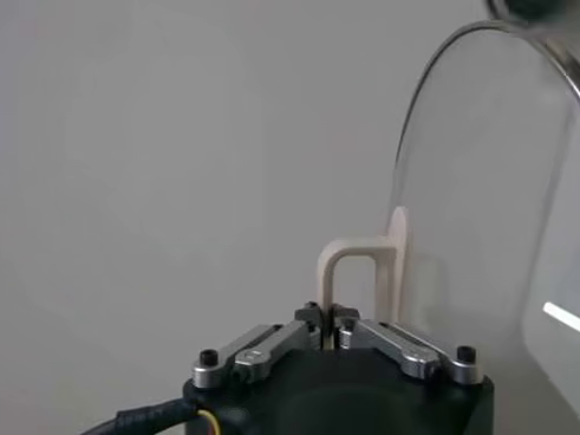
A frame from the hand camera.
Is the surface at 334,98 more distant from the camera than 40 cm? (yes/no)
Yes

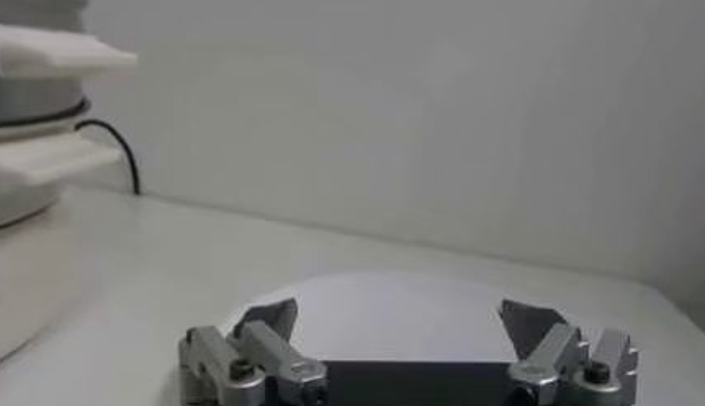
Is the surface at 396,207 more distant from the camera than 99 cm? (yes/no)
No

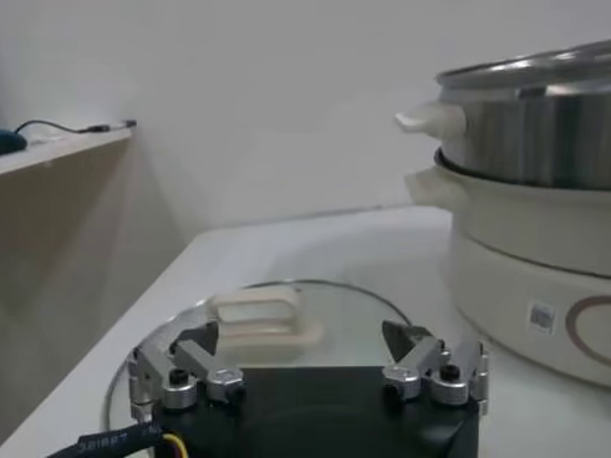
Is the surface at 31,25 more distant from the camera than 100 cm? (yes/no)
No

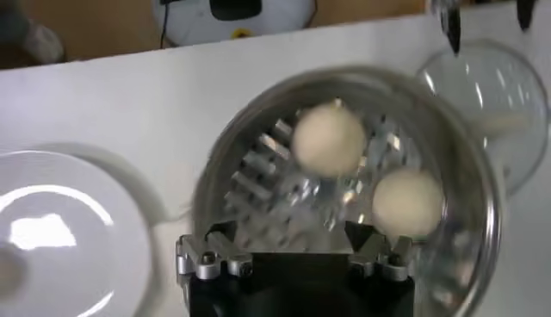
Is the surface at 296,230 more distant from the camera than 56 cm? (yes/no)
No

